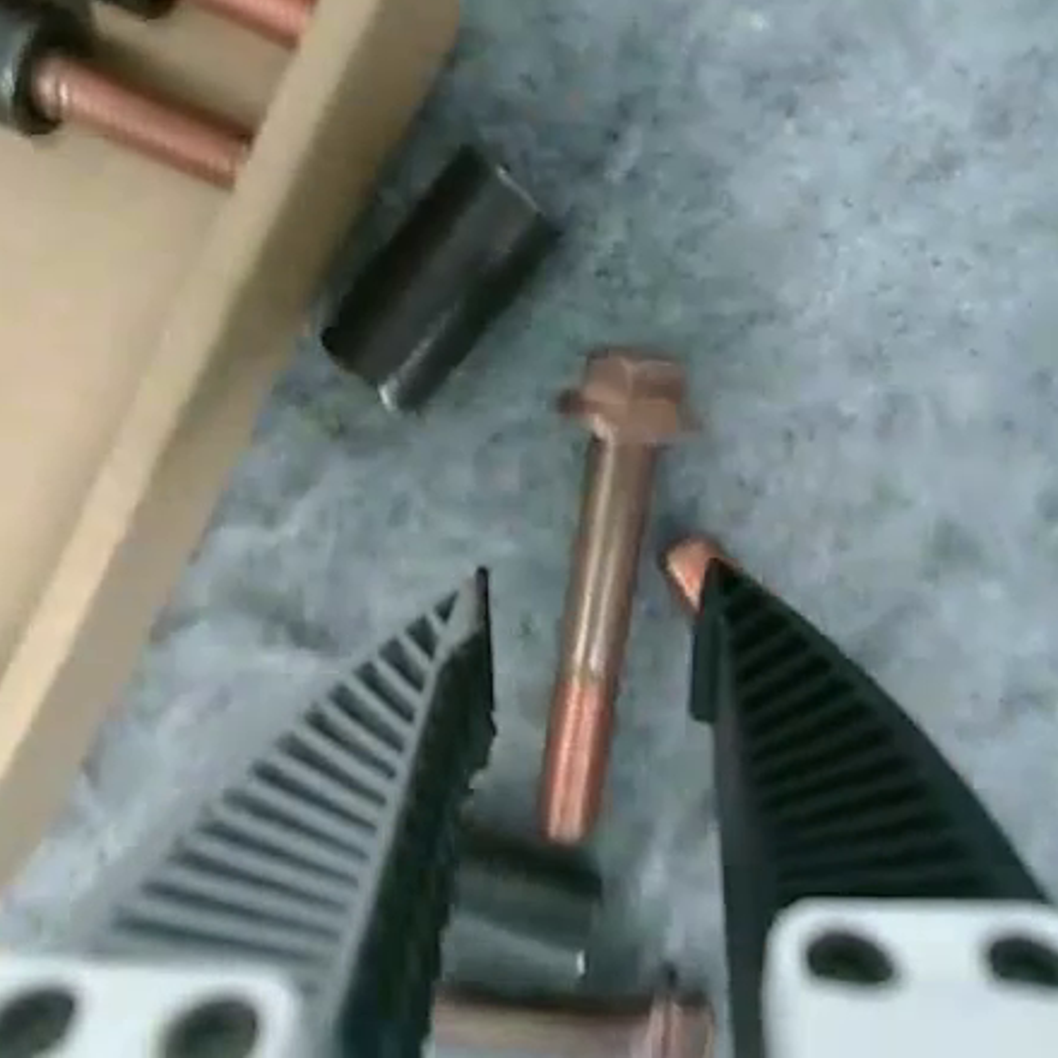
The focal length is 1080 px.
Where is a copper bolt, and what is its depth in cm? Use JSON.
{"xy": [604, 602], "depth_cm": 16.2}
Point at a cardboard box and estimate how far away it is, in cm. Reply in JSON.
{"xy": [200, 424], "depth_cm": 14.1}
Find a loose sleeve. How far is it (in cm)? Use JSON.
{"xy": [438, 280], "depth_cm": 15.1}
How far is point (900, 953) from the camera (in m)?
0.08
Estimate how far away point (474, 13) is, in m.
0.16
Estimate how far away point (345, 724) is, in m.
0.10
